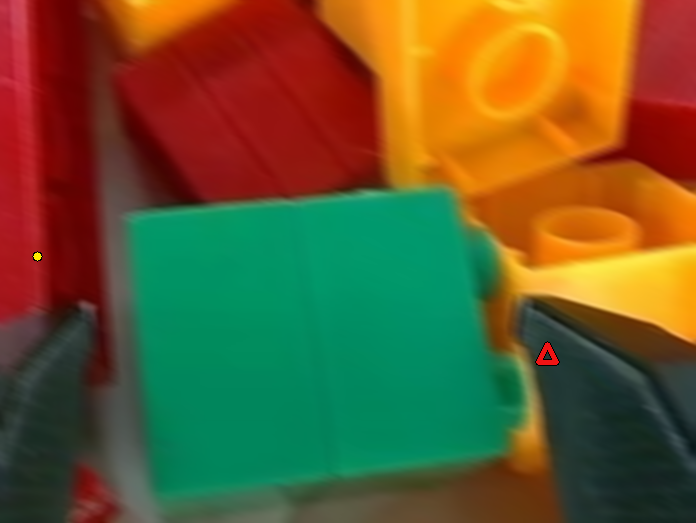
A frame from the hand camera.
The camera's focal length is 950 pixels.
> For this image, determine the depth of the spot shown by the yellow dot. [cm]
9.7 centimeters
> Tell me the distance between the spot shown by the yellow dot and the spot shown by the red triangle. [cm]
5.4 centimeters
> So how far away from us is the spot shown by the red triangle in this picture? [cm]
9.9 centimeters
